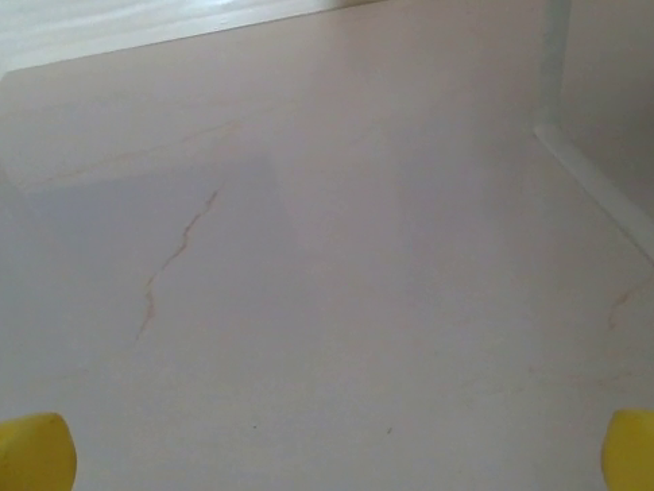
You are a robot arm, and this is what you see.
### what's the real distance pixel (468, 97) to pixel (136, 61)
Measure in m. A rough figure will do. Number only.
0.27

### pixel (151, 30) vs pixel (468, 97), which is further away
pixel (151, 30)

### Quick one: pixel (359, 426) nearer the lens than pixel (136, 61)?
yes

